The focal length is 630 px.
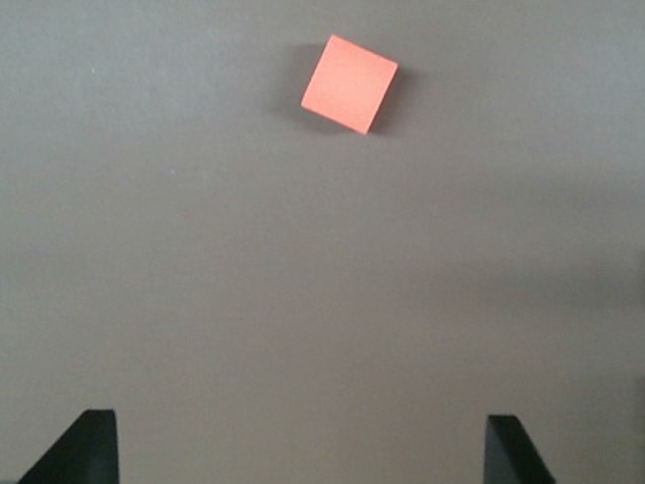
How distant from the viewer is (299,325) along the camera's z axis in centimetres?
61.0

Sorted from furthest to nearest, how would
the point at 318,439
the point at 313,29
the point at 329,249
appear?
the point at 318,439
the point at 329,249
the point at 313,29

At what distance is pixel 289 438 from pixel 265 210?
0.756 feet

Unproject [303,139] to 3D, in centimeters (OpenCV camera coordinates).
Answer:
(-1.7, -9.5, 57.4)

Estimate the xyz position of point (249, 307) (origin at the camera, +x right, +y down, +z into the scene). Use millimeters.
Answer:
(-70, 62, 609)

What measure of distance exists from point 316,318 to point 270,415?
0.111 m

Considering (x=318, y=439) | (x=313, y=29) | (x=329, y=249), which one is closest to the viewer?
(x=313, y=29)

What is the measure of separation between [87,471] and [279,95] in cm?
46.6

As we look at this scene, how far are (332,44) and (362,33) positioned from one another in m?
0.066

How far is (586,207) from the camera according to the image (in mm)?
575

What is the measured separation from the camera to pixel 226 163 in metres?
0.582

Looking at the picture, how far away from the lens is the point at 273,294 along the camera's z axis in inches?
23.83

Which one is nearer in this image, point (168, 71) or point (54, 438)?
point (168, 71)

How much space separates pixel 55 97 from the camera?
1.890 feet

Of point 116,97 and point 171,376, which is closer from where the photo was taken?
point 116,97

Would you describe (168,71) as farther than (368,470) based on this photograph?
No

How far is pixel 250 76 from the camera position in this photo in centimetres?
56.4

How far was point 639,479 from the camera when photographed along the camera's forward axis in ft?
2.067

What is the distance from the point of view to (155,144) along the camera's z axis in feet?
1.906

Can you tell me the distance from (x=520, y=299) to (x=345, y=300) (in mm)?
167

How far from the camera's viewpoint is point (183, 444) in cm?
64.2

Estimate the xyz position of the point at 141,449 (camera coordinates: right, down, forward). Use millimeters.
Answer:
(-183, 208, 645)

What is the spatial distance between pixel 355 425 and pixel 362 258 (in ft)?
0.555
